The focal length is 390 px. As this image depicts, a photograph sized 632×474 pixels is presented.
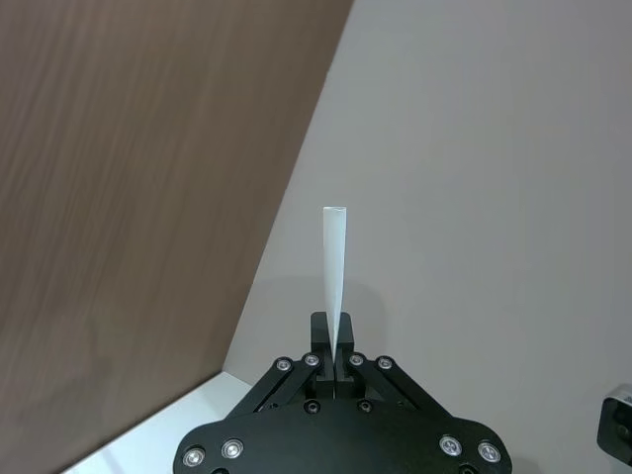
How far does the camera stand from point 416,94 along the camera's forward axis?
1.812 ft

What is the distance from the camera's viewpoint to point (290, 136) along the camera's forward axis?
583 millimetres

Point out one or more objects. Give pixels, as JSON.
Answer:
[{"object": "straw", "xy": [335, 257]}]

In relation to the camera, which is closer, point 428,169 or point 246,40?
point 246,40

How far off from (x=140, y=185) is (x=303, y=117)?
0.307 metres

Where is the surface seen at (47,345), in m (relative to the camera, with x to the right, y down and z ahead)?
(-0.240, 0.098, 0.345)

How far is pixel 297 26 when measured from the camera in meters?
0.474

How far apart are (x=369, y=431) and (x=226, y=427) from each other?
0.043 m

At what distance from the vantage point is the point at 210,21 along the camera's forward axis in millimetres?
346

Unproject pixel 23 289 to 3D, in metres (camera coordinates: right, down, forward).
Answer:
(-0.226, 0.040, 0.297)

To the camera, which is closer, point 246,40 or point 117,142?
point 117,142

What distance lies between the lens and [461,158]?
0.538m

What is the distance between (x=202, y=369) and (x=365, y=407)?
62.0cm

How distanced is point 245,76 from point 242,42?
3.8 cm

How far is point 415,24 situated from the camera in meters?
0.542

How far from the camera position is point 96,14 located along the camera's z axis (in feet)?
0.840

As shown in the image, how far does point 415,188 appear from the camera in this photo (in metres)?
0.565

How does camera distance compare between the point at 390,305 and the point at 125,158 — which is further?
the point at 390,305
